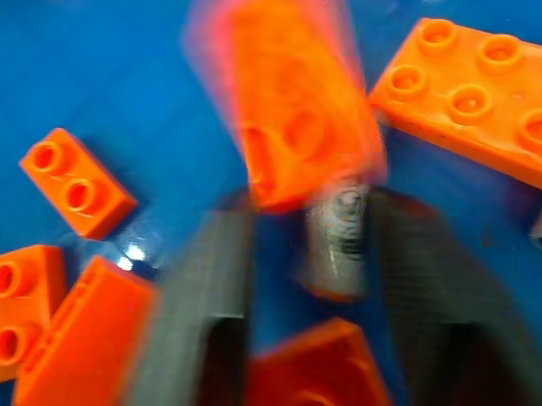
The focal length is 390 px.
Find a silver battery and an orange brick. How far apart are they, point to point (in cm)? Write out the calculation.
Silver battery: at (334, 269), depth ≈ 8.9 cm
Orange brick: at (0, 301), depth ≈ 10.1 cm
Offset in the image plane ≈ 8.5 cm
Depth offset = 10.1 − 8.9 = 1.2 cm
Distance = √(offset in the image plane² + depth offset²) = √(8.5² + 1.2²) = 8.6 cm
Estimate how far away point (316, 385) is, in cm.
8.1
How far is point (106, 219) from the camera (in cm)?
11.1
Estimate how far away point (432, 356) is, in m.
0.062
